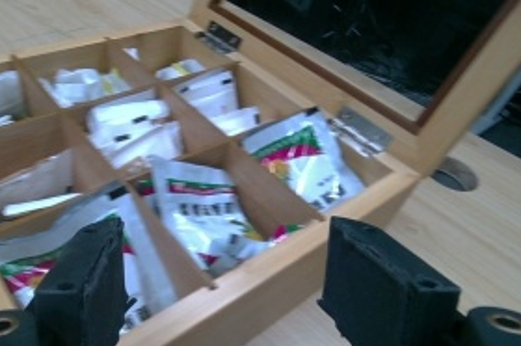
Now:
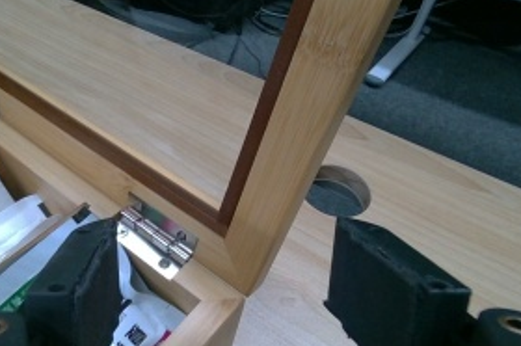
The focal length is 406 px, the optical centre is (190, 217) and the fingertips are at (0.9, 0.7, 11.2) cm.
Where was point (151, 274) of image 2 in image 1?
[354, 156]
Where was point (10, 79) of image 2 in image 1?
[256, 28]
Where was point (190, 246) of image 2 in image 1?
[384, 143]
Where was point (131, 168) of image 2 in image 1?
[349, 89]
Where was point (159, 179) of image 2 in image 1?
[370, 99]
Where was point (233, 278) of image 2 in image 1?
[414, 163]
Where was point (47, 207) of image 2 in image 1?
[260, 117]
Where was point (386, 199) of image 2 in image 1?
[491, 187]
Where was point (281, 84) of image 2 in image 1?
[498, 29]
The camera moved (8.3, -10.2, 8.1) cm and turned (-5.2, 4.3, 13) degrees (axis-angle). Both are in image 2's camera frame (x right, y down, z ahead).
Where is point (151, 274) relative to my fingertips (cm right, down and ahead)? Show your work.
Same point in image 1: (354, 156)
Lens distortion: small
Without the rotation = (354, 156) rotated by (5.2, -4.3, -13) degrees = (301, 88)
Shift in y = 88 - 274 = -186 px
Pixels from centre = 88 - 217 = -129 px
Depth = (focal length × move down - pixels from centre × move ahead) / shift = (406 × (-10.2) - (-129) × 8.1) / (-186) = (-4141.2 - (-1044.9)) / (-186) = -3096.3 / (-186) = 16.6 cm
Right of the camera = (x - centre x) × depth / focal length = (151 - 190) × 16.6 / 406 = -1.6 cm
Down from the camera = (y - centre y) × depth / focal length = (274 - 217) × 16.6 / 406 = 2.3 cm
From the fingertips = (right, down, depth) - fingertips = (-1.6, 2.3, 16.6) - (0.9, 0.7, 11.2) = (-2.5, 1.6, 5.4) cm
Between the fingers? no
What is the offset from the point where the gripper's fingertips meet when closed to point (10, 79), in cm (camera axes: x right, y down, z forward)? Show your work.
Same point in image 1: (256, 28)
Lens distortion: small
Without the rotation = (256, 28) rotated by (5.2, -4.3, -13) degrees = (178, -25)
Shift in x = 178 - 10 = 168 px
Pixels from centre = 178 - 190 = -12 px
Depth = (focal length × move right - pixels from centre × move ahead) / shift = (406 × 8.3 - (-12) × 8.1) / 168 = (3369.8 - (-97.2)) / 168 = 3467 / 168 = 20.6 cm
Right of the camera = (x - centre x) × depth / focal length = (10 - 190) × 20.6 / 406 = -9.1 cm
Down from the camera = (y - centre y) × depth / focal length = (79 - 217) × 20.6 / 406 = -7.0 cm
From the fingertips = (right, down, depth) - fingertips = (-9.1, -7.0, 20.6) - (0.9, 0.7, 11.2) = (-10.0, -7.7, 9.4) cm
Between the fingers? no
